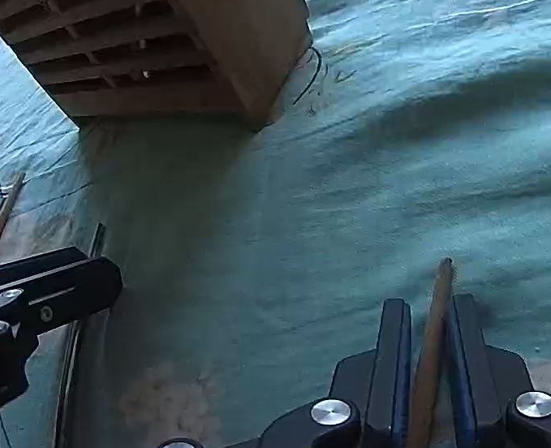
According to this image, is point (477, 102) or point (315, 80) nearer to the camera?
point (477, 102)

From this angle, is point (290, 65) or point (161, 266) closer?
point (161, 266)

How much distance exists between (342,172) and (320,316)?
0.050 metres

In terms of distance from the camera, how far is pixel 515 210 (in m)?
0.126

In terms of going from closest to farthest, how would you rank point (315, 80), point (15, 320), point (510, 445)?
point (510, 445) → point (15, 320) → point (315, 80)

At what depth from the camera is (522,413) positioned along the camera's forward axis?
0.071 m

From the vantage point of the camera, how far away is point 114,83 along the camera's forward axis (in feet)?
0.702

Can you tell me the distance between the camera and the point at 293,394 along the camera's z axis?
0.130m

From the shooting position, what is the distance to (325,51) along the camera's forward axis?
0.204 metres

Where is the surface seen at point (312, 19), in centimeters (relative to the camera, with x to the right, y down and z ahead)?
(1.4, -9.6, 22.3)

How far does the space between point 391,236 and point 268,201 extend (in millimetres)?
48

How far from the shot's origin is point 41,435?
163mm

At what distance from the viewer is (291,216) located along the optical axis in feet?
0.534

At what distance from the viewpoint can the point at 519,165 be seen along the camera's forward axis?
0.132 meters

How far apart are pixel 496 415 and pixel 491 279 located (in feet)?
0.177

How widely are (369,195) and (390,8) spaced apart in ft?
0.332

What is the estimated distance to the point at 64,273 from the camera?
6.45 inches

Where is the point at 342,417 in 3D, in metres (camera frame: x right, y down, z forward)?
(0.010, 0.032, 0.078)

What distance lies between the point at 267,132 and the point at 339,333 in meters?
0.089

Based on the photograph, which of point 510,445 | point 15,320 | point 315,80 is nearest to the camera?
point 510,445

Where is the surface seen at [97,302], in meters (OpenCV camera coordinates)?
(-0.066, 0.028, 0.172)

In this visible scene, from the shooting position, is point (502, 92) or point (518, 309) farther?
point (502, 92)

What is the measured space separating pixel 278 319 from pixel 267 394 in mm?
23
